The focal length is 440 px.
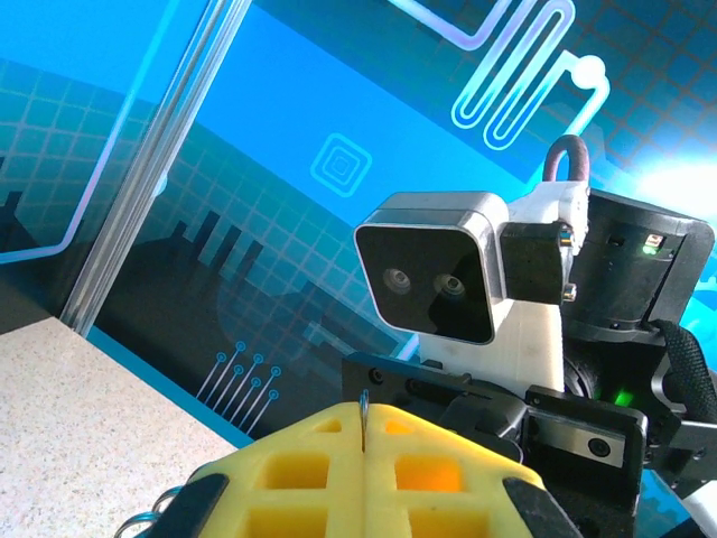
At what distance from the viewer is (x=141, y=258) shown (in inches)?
29.14

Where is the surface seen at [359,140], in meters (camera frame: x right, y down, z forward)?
(0.001, -0.186, 0.636)

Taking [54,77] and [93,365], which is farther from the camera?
[93,365]

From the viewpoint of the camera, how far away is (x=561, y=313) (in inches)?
7.33

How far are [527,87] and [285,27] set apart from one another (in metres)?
0.349

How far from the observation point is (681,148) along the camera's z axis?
1.841 feet

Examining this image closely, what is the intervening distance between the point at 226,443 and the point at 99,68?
0.573 meters

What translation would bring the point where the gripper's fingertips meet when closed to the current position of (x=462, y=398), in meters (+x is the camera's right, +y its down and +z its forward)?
(0.031, 0.007, 0.044)

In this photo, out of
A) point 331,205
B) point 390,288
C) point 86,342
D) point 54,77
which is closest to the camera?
point 390,288

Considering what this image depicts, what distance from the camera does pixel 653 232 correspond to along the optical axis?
0.170 m

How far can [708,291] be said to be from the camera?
1.940ft

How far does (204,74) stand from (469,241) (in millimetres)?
646

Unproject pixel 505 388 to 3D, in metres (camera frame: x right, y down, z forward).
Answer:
(0.052, 0.043, 0.154)

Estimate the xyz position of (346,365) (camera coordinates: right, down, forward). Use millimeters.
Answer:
(-5, 38, 170)

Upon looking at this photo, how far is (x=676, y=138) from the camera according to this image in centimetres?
56.0

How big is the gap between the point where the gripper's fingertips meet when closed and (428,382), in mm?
62

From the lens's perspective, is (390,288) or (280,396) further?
(280,396)

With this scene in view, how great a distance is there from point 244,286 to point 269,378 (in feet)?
0.536

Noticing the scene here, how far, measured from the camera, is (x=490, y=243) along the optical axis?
4.67 inches

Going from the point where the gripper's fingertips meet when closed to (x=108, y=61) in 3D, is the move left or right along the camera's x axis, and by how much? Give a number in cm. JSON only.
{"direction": "left", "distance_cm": 30.5}

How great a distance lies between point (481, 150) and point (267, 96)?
0.322 metres

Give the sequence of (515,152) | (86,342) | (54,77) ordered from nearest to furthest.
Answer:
(54,77) < (515,152) < (86,342)

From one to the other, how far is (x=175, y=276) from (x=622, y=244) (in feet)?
2.301

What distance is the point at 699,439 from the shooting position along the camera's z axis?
19.1cm

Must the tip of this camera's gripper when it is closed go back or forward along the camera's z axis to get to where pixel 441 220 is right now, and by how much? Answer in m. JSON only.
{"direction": "forward", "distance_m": 0.028}

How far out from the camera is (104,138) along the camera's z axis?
59.0cm

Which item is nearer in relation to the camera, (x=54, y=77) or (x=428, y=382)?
(x=428, y=382)
